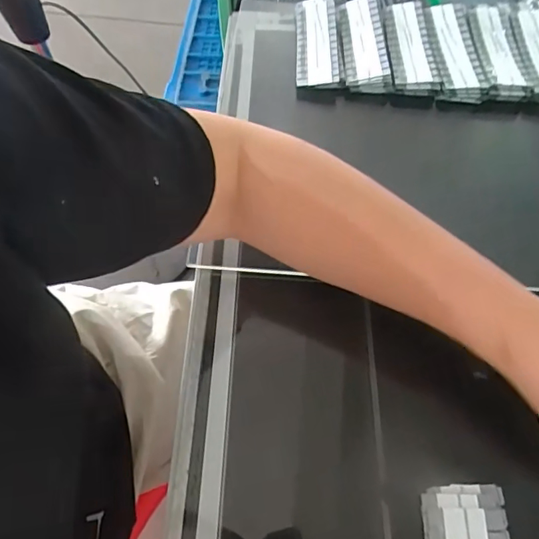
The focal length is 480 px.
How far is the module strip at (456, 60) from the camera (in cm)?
45.9
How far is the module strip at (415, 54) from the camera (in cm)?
45.9
